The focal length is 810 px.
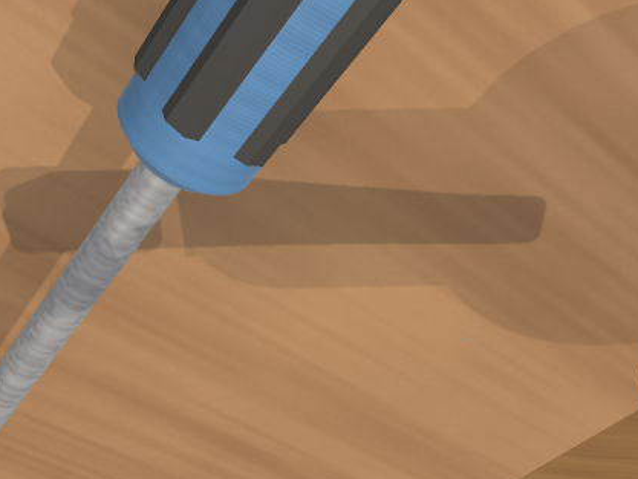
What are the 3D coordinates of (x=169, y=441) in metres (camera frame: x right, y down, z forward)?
(-0.033, 0.044, 0.176)

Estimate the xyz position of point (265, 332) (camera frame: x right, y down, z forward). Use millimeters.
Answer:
(-10, 18, 154)

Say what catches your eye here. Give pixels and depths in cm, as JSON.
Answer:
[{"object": "screwdriver", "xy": [247, 60], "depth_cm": 9.2}]

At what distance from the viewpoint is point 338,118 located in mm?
123

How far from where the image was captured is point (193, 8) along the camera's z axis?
9.5cm

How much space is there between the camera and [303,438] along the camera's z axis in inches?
6.94

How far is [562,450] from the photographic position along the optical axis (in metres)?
0.181

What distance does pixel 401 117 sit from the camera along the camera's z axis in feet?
0.404

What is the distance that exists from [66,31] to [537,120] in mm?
71

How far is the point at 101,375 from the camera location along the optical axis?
6.35 inches

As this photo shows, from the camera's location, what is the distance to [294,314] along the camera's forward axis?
5.94 inches

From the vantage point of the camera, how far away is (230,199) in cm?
13.3
